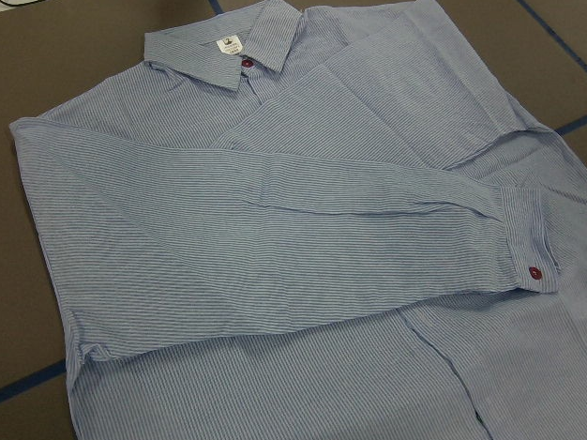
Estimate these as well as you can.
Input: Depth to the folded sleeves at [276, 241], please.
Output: 396 mm
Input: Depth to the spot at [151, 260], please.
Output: 379 mm
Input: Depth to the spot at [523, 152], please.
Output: 482 mm
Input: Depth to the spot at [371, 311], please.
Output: 379 mm
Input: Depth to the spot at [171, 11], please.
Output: 515 mm
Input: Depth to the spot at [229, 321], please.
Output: 362 mm
